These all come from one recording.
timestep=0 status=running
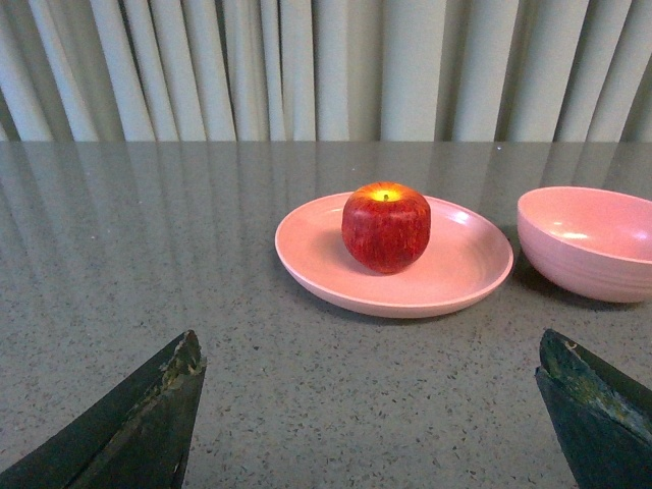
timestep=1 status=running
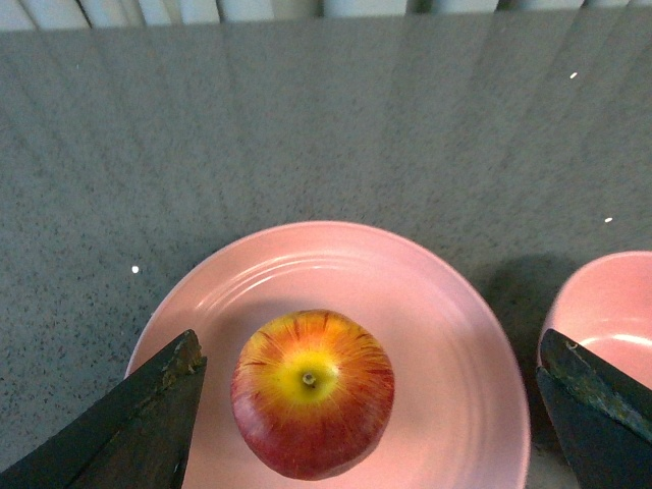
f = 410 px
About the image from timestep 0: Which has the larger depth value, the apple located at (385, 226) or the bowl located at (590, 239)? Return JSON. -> {"value": "bowl"}
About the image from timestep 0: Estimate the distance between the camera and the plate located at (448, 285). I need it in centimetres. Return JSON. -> {"value_cm": 32.2}
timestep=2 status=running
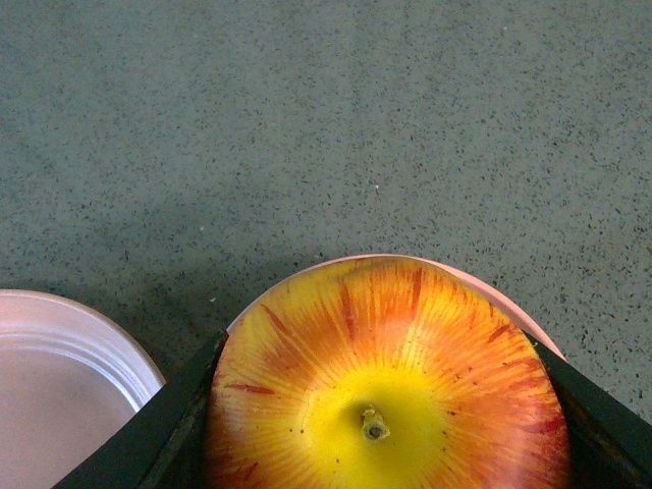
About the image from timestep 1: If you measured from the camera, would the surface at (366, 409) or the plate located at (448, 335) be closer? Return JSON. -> {"value": "surface at (366, 409)"}
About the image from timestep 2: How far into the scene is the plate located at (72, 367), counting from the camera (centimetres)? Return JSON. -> {"value_cm": 18.2}
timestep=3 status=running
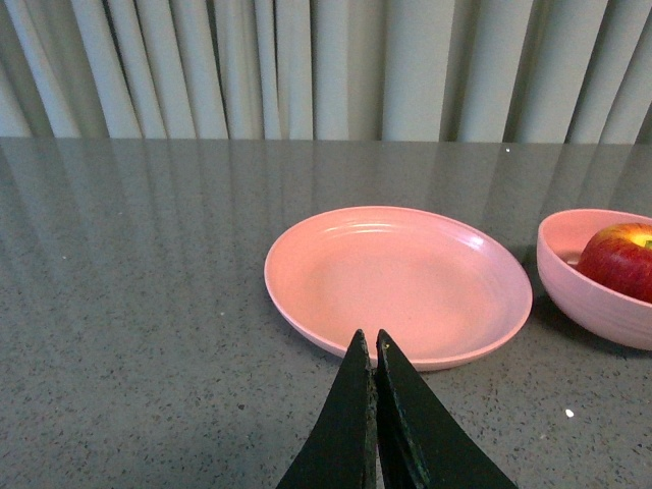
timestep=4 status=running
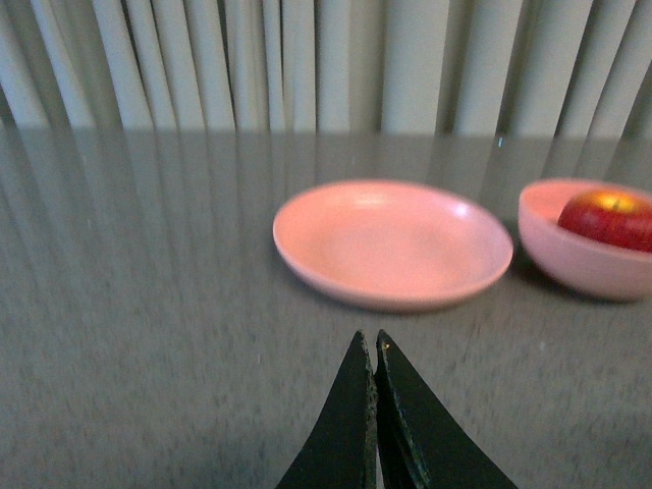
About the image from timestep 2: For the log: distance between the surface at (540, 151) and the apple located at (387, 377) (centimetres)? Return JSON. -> {"value_cm": 23.1}
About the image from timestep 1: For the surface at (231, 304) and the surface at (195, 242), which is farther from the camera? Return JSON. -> {"value": "surface at (195, 242)"}
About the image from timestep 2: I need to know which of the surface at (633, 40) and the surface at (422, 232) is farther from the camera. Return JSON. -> {"value": "surface at (633, 40)"}
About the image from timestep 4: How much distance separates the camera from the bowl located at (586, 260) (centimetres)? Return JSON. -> {"value_cm": 27.3}
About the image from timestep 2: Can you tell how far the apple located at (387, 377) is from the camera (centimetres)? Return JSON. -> {"value_cm": 7.2}
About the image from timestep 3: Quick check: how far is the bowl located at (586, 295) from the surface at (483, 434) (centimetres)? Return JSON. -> {"value_cm": 11.0}
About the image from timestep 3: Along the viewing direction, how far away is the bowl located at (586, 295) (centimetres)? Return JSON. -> {"value_cm": 25.1}
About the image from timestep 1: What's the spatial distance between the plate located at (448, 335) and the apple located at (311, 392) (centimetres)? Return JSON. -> {"value_cm": 10.7}
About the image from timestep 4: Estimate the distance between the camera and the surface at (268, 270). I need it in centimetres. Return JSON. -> {"value_cm": 33.3}
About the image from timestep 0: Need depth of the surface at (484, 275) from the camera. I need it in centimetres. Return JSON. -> {"value_cm": 32.2}
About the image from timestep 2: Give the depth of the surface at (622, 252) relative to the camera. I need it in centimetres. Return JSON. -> {"value_cm": 21.7}
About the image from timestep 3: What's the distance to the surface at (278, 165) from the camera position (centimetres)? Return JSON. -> {"value_cm": 57.0}
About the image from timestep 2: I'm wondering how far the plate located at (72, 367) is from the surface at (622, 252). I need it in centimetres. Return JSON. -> {"value_cm": 28.1}
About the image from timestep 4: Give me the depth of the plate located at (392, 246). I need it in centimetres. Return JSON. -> {"value_cm": 36.1}
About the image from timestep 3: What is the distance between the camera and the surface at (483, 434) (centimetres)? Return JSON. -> {"value_cm": 21.9}
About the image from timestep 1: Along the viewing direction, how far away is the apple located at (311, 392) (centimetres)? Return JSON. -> {"value_cm": 16.0}
